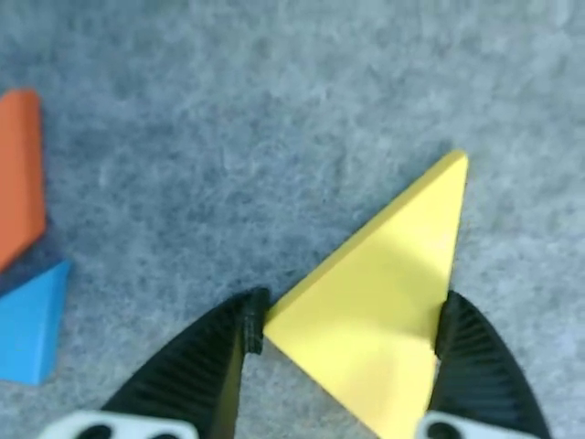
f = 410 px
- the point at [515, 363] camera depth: 8.9 cm
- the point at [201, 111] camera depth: 9.8 cm
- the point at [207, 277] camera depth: 11.3 cm
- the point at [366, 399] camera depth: 11.8 cm
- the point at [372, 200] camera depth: 10.6 cm
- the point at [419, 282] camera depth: 10.8 cm
